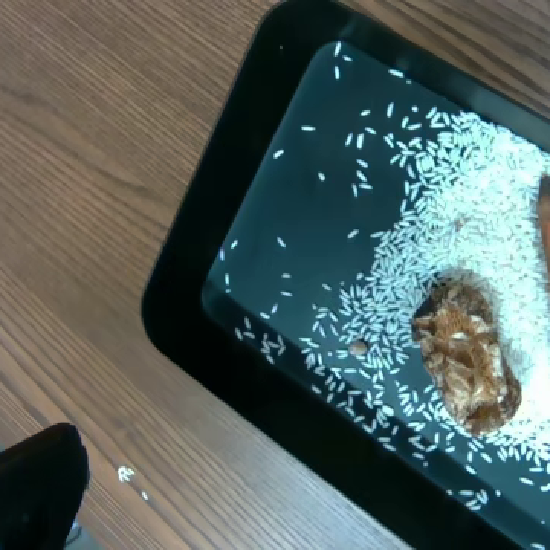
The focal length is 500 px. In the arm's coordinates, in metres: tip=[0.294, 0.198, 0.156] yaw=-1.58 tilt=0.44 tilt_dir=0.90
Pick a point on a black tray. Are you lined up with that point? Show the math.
Black tray: pixel (391, 489)
Going straight down, the gripper lands at: (432, 295)
Error right in the picture ~ -0.016 m
Error up in the picture ~ -0.105 m
Picture right, in the arm's axes = (cos(yaw), sin(yaw)) = (cos(-1.58), sin(-1.58)) = (-0.009, -1.000)
Picture up, in the arm's axes = (-sin(yaw), cos(yaw)) = (1.000, -0.009)
Move = error right * picture right + error up * picture up = -0.016 * (-0.009, -1.000) + (-0.105) * (1.000, -0.009) = (-0.105, 0.017) m
Goal = tip + move = (0.294, 0.198) + (-0.105, 0.017) = (0.189, 0.215) m
Length of the move = sqrt((-0.105)**2 + 0.017**2) = 0.106 m
Lined up (within 0.02 m)? 0.106 >= 0.02, so no
